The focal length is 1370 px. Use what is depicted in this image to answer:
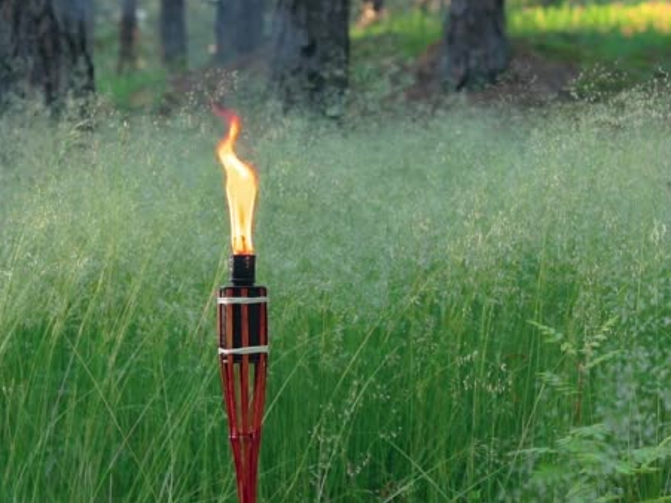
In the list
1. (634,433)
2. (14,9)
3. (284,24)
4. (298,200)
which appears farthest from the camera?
(284,24)

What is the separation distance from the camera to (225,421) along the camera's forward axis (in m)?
3.45

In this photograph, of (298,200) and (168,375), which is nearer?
(168,375)

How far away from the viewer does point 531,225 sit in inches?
155

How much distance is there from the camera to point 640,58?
46.9ft

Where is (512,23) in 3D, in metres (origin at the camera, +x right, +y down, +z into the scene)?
(2.14, -2.76, 16.44)

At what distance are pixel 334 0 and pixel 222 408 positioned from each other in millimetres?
8118

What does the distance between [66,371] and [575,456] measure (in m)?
1.31

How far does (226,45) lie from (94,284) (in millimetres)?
17463

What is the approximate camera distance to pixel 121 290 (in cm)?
379

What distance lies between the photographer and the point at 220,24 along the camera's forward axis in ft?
70.9

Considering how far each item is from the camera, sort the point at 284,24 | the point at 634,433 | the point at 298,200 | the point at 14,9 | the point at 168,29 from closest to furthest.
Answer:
the point at 634,433 → the point at 298,200 → the point at 14,9 → the point at 284,24 → the point at 168,29

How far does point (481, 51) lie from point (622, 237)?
30.3ft

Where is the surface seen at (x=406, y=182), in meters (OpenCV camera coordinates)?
(0.30, -0.29, 5.75)

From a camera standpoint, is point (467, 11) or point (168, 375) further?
point (467, 11)

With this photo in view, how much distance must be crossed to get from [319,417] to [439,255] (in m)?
0.60

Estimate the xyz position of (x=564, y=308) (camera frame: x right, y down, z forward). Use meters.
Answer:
(0.66, 0.16, 3.90)

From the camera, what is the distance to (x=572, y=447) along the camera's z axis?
305 centimetres

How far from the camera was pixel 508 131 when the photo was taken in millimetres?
8065

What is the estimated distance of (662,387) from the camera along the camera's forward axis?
3426 mm

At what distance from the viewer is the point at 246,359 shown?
260cm

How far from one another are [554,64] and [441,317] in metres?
10.3

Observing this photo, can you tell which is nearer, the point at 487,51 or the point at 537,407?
the point at 537,407
